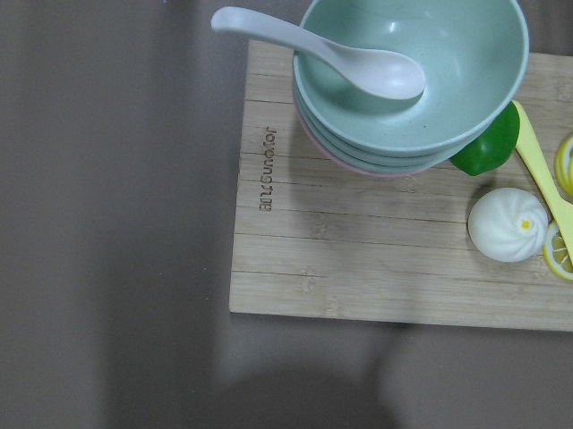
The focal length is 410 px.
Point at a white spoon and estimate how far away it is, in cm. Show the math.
Position in the image: (385, 73)
Edges: (211, 22), (424, 85)
Size in pixels = sqrt((424 - 211)^2 + (85 - 22)^2) = 222 px
True size ≈ 15.0 cm
Distance = focal length * true size / size in pixels = 410 * 15.0 / 222 = 27.7 cm
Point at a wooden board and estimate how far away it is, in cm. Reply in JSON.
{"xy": [346, 245], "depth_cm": 34.5}
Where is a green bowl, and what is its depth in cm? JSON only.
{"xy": [468, 44], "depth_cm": 27.6}
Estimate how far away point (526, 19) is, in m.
0.377
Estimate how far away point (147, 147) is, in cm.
35.5
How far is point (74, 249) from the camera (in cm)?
34.6
